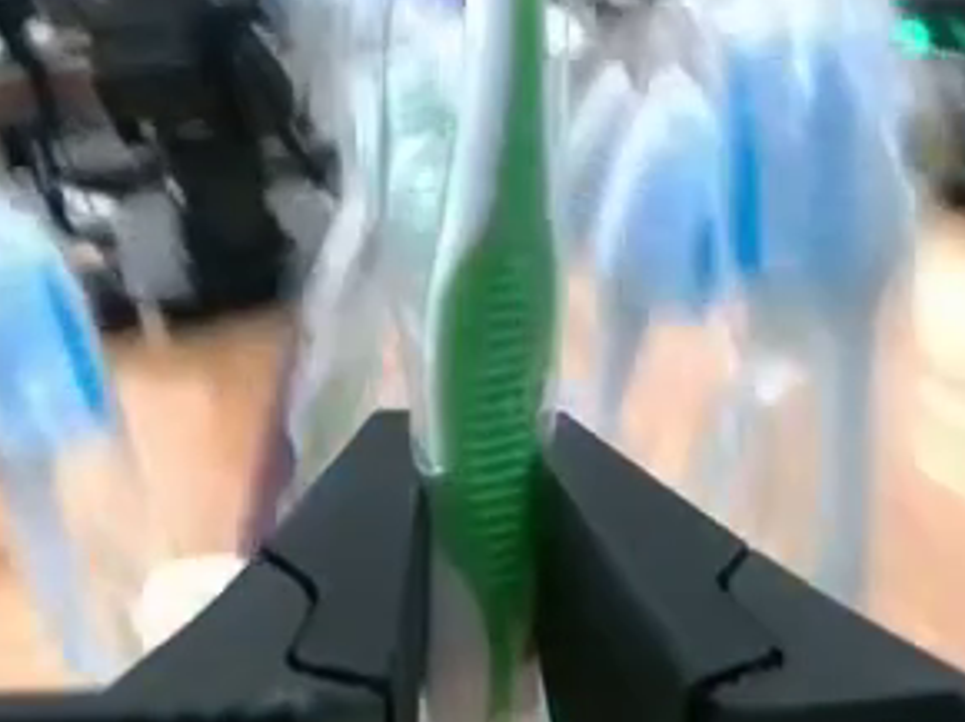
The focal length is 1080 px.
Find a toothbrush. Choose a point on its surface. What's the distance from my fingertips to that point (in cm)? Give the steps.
Where the fingertips would meet: pixel (482, 462), depth ≈ 10.9 cm
Toothbrush: pixel (497, 267), depth ≈ 9.2 cm
Forward = object depth - fingertip depth = 9.2 - 10.9 = -1.7 cm
Right of the fingertips ≈ 0.0 cm
Down from the fingertips ≈ -1.9 cm
Straight-line distance = √(forward² + right² + down²) = √((-1.7)² + 0.0² + (-1.9)²) = 2.5 cm
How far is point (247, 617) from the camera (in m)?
0.065
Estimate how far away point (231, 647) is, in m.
0.062
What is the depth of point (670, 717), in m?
0.066
